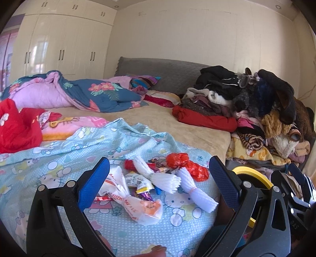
Relative to the white bag located at column 126, row 197, how far back does the red wrapper located at column 189, row 166 sit?
(A) 5.3 inches (B) 7.7 inches
(A) 5.3 inches
Relative to the sheet located at column 59, row 158, how far back does the headboard located at column 167, row 75 sit?
(A) 53.3 inches (B) 203.1 inches (C) 27.3 inches (D) 104.0 inches
(A) 53.3 inches
Relative to the beige plush blanket located at column 177, row 126, how far back does pixel column 92, row 62 sit?
(A) 30.3 inches (B) 58.1 inches (C) 111.4 inches
(B) 58.1 inches
Relative to pixel column 261, row 112, how far back does pixel column 74, row 100 sit?
(A) 22.0 inches (B) 47.3 inches (C) 4.7 inches (D) 10.2 inches
(C) 4.7 inches
Relative to pixel column 148, row 99, how far back does pixel column 120, row 61 sit?
(A) 24.3 inches (B) 41.5 inches (C) 14.3 inches (D) 70.6 inches
(A) 24.3 inches
closer one? pixel column 213, row 66 / pixel column 167, row 220
(A) pixel column 213, row 66 (B) pixel column 167, row 220
(B) pixel column 167, row 220
What is the Euclidean distance between the beige plush blanket located at column 177, row 126 and pixel column 167, row 220?
(A) 25.1 inches (B) 3.2 inches (C) 12.7 inches (D) 6.4 inches
(A) 25.1 inches
